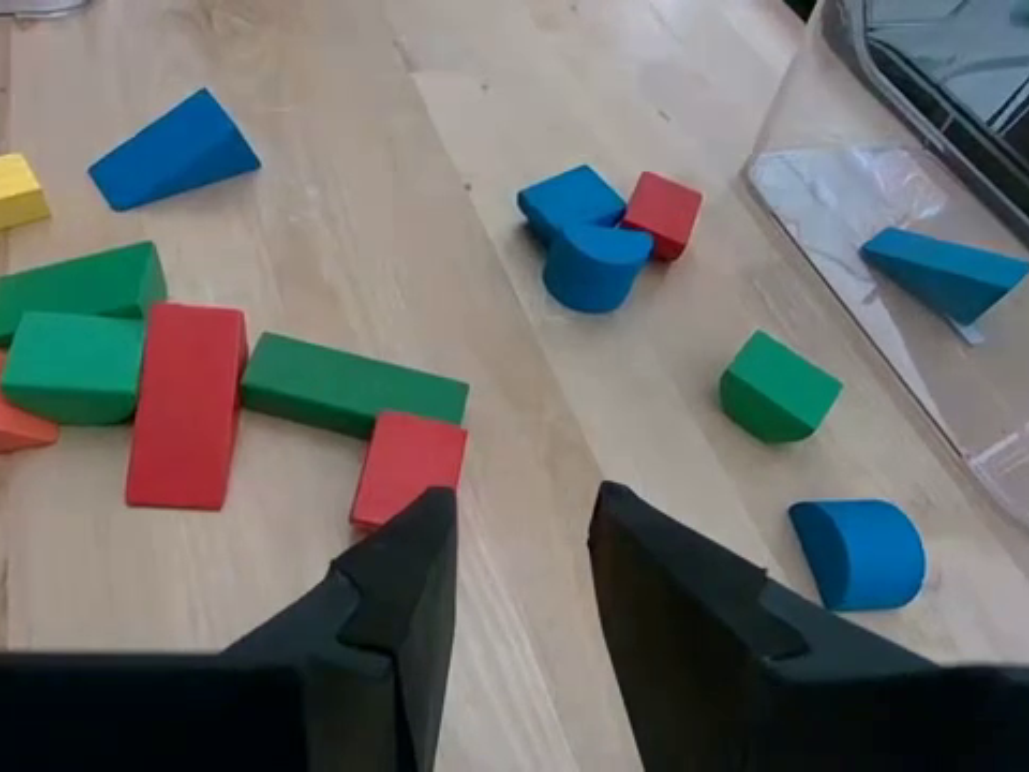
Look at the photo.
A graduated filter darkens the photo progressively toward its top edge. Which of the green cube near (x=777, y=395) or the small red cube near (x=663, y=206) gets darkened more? the small red cube
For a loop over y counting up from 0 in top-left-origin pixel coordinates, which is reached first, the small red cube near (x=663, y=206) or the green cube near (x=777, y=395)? the small red cube
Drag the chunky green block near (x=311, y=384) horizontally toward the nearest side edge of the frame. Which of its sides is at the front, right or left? left
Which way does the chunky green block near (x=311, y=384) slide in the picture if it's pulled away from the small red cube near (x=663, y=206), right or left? left
